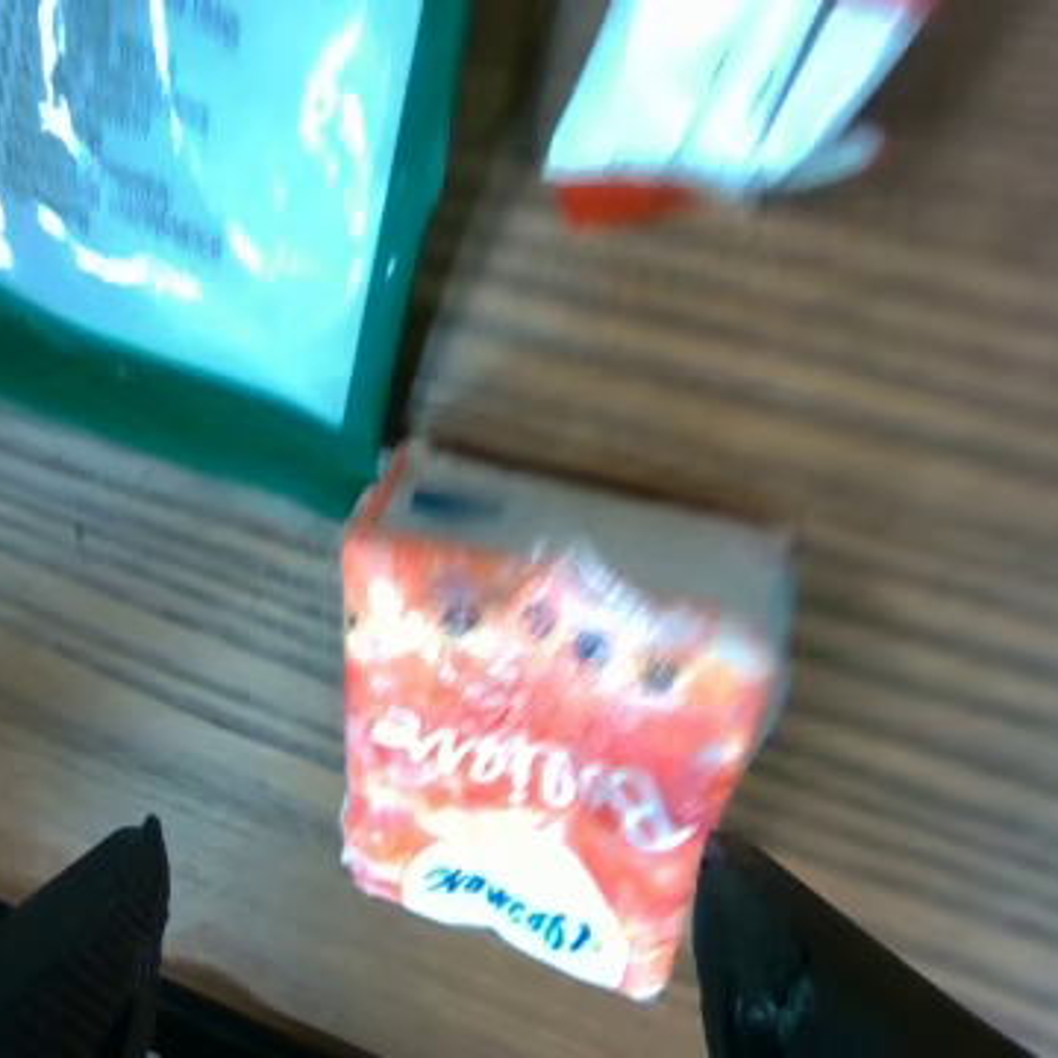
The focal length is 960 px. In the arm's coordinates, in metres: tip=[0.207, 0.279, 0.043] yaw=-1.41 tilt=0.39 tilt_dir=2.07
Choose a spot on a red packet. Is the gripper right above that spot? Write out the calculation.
Red packet: at (565, 612)
Spot straight below the gripper: (514, 690)
Error right in the picture ≈ 0.005 m
Error up in the picture ≈ 0.012 m
Picture right, in the arm's axes = (cos(yaw), sin(yaw)) = (cos(-1.41), sin(-1.41)) = (0.160, -0.987)
Picture up, in the arm's axes = (-sin(yaw), cos(yaw)) = (0.987, 0.160)
Move = error right × picture right + error up × picture up = 0.005 × (0.160, -0.987) + 0.012 × (0.987, 0.160) = (0.013, -0.003) m
Target = tip + move = (0.207, 0.279) + (0.013, -0.003) = (0.220, 0.276) m
Distance to move = √(0.013² + (-0.003)²) = 0.013 m
Lined up (within 0.02 m)? 0.013 < 0.02, so yes
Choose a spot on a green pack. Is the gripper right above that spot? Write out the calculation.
Green pack: at (89, 195)
Spot straight below the gripper: (514, 690)
Error right in the picture ≈ -0.061 m
Error up in the picture ≈ 0.053 m
Picture right, in the arm's axes = (cos(yaw), sin(yaw)) = (cos(-1.41), sin(-1.41)) = (0.160, -0.987)
Picture up, in the arm's axes = (-sin(yaw), cos(yaw)) = (0.987, 0.160)
Move = error right × picture right + error up × picture up = -0.061 × (0.160, -0.987) + 0.053 × (0.987, 0.160) = (0.043, 0.069) m
Target = tip + move = (0.207, 0.279) + (0.043, 0.069) = (0.250, 0.348) m
Distance to move = √(0.043² + 0.069²) = 0.081 m
Lined up (within 0.02 m)? 0.081 ≥ 0.02, so no
